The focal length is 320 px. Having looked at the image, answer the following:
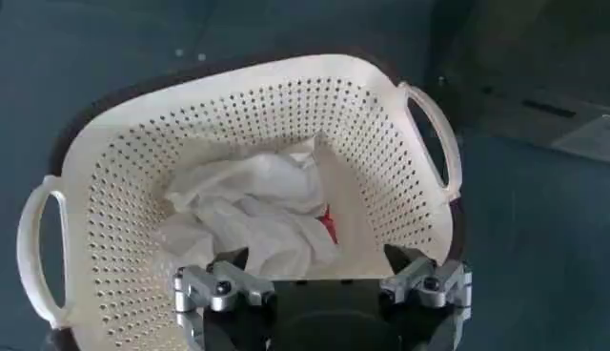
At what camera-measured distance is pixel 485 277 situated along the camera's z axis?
20.78 inches

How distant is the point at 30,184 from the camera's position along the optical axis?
0.540 metres

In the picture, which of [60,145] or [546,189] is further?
[546,189]

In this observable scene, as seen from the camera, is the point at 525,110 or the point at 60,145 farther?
the point at 525,110

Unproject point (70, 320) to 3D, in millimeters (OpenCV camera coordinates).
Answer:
(-216, 129, 286)

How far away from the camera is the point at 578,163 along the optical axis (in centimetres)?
60.4

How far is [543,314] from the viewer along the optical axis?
1.678 feet

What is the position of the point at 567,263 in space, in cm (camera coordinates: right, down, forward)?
(45.3, 14.5, 54.0)

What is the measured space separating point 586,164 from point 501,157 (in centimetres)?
16.6

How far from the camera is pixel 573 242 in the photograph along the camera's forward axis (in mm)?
552

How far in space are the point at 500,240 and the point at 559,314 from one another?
140 millimetres

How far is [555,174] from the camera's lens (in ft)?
1.954

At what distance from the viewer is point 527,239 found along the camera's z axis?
1.811 ft

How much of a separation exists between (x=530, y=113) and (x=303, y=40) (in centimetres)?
44.1

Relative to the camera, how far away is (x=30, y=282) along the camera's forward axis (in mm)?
262

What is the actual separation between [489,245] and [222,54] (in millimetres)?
614
